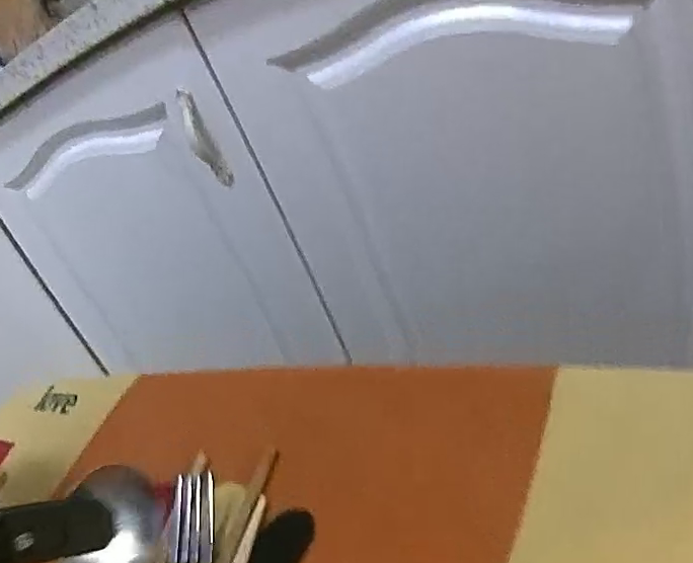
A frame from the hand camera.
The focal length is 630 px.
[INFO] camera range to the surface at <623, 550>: 17.1 cm
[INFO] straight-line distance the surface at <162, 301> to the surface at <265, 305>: 15.9 cm
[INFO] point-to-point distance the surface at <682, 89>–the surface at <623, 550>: 36.3 cm
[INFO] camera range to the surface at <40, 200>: 75.8 cm
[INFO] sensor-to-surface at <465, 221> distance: 55.1 cm
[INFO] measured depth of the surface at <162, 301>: 78.8 cm
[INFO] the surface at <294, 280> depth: 68.0 cm
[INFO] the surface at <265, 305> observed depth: 72.1 cm
